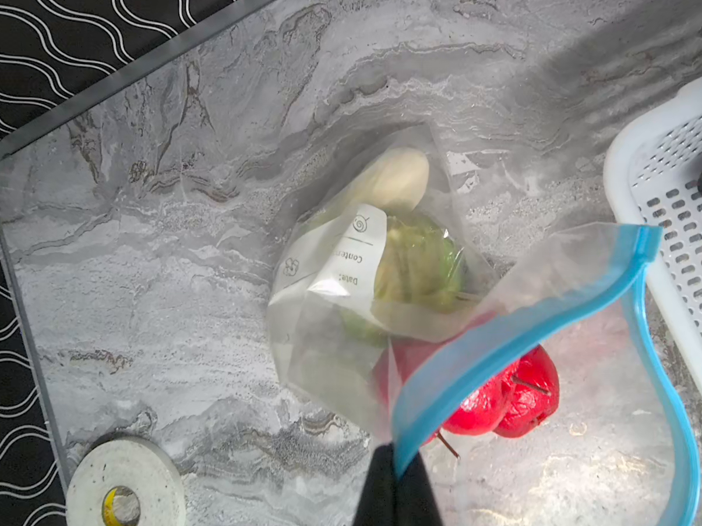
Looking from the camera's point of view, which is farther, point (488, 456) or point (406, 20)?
point (406, 20)

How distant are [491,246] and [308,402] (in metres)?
0.21

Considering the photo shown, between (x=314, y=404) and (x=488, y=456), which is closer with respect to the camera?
(x=488, y=456)

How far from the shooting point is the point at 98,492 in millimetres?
416

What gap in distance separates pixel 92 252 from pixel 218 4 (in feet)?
0.91

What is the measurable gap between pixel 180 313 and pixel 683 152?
45.2 centimetres

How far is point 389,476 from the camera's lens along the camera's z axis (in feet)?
0.27

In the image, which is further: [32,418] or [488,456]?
[32,418]

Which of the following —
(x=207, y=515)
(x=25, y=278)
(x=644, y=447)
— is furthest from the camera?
(x=25, y=278)

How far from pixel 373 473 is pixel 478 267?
266mm

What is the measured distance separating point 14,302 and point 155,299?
0.778 feet

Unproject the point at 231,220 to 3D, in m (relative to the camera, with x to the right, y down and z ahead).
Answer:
(-0.113, -0.040, 0.401)

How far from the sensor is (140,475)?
0.41 meters

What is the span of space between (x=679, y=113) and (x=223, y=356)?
0.40 meters

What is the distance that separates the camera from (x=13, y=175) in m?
0.48

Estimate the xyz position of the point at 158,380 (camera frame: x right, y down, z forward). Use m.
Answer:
(-0.183, 0.106, 0.416)

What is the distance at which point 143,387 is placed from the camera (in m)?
0.42

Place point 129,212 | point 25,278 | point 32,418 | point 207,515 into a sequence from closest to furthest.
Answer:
point 207,515, point 129,212, point 25,278, point 32,418

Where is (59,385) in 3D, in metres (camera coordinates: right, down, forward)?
(-0.290, 0.115, 0.446)

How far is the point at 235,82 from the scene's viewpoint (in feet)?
1.33

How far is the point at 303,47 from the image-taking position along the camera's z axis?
38.6 centimetres

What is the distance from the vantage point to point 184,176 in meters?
0.42

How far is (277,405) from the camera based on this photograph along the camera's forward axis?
1.247 feet
